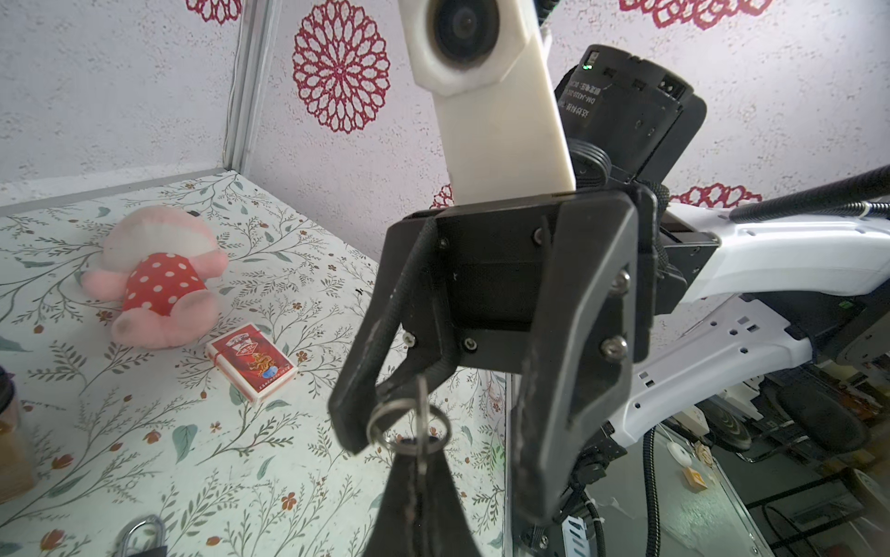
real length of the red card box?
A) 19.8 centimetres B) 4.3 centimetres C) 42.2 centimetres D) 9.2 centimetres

D)

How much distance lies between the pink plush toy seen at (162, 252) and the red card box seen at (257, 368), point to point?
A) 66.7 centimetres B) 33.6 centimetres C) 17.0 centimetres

C)

